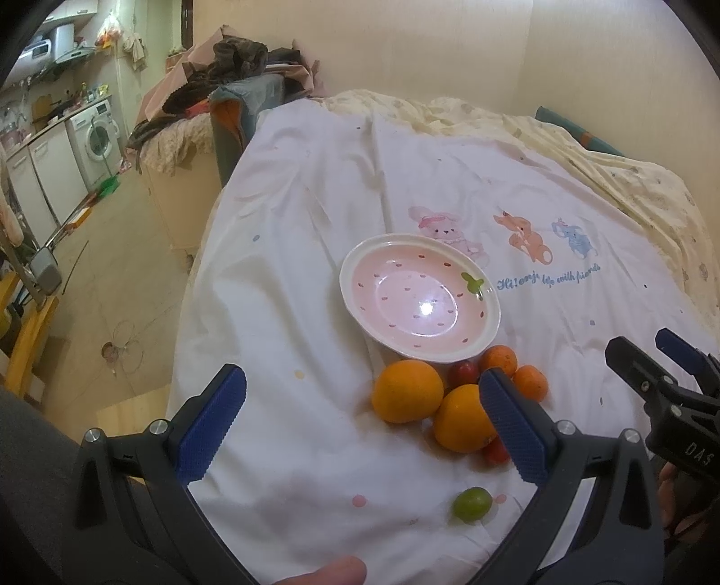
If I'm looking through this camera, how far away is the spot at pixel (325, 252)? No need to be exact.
35cm

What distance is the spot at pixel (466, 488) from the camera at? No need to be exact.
18cm

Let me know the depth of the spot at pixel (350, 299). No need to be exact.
29cm

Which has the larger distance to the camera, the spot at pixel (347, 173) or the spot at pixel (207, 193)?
the spot at pixel (207, 193)

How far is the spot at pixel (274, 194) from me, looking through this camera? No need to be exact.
40cm

